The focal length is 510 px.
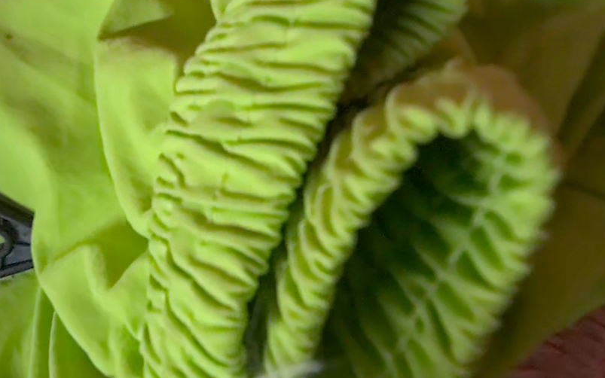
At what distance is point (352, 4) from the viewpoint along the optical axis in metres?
0.08

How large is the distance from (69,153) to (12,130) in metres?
0.02

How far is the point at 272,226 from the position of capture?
77mm

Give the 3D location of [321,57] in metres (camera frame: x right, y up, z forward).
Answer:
(0.002, 0.018, 0.078)

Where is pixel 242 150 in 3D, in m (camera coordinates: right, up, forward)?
(-0.010, 0.006, 0.080)

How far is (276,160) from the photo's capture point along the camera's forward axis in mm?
77

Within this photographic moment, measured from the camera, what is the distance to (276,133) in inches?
3.06

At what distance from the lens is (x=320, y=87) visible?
0.254 ft

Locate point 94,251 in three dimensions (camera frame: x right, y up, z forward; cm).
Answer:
(-6.7, -1.8, 15.4)

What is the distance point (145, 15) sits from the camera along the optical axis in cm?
14.7

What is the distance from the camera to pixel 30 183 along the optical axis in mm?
166

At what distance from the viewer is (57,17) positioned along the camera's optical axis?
16.2 centimetres

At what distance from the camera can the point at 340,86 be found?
0.08 meters
